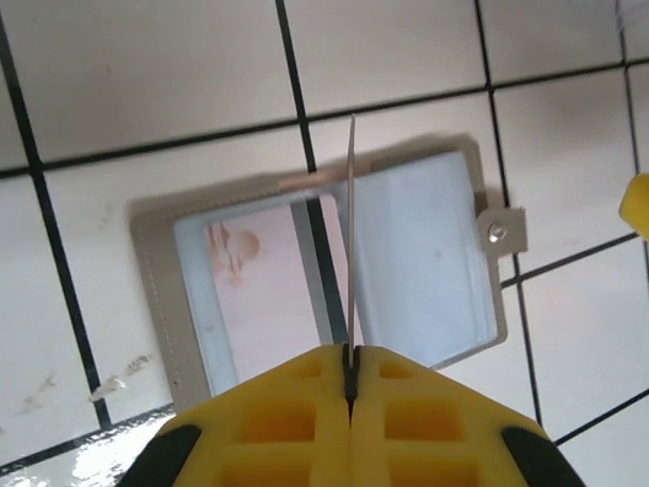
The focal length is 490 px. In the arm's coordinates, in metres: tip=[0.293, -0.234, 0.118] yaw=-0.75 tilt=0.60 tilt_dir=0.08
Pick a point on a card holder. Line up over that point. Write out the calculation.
Card holder: at (241, 295)
Where the gripper would land: (236, 276)
Error right in the picture ~ 0.002 m
Error up in the picture ~ -0.008 m
Picture right, in the arm's axes = (cos(yaw), sin(yaw)) = (cos(-0.75), sin(-0.75)) = (0.732, -0.682)
Picture up, in the arm's axes = (-sin(yaw), cos(yaw)) = (0.682, 0.732)
Move = error right * picture right + error up * picture up = 0.002 * (0.732, -0.682) + (-0.008) * (0.682, 0.732) = (-0.004, -0.007) m
New position = tip + move = (0.293, -0.234) + (-0.004, -0.007) = (0.289, -0.241) m
Length of the move = sqrt((-0.004)**2 + (-0.007)**2) = 0.008 m
Already lined up (within 0.02 m)? 0.008 < 0.02, so yes
